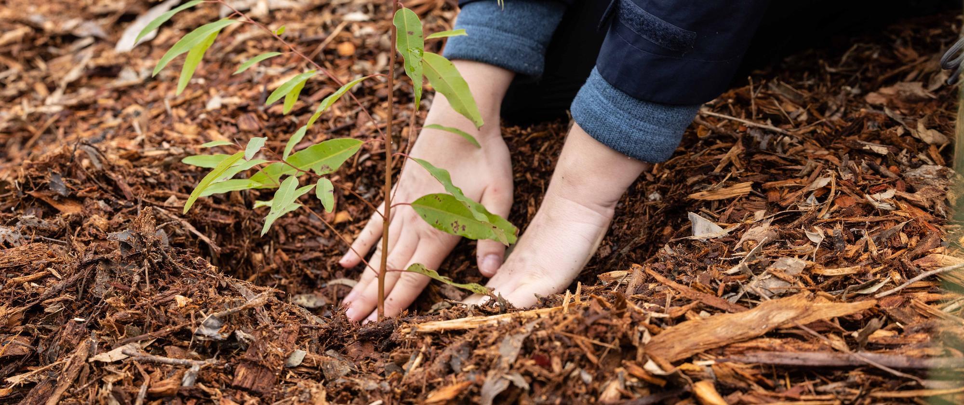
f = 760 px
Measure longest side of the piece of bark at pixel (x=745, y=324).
That's around 12.8 centimeters.
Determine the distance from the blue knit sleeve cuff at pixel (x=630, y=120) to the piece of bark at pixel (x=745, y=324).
I'd say 17.1 centimeters.
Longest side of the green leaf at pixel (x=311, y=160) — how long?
I'd guess 7.2 centimeters.
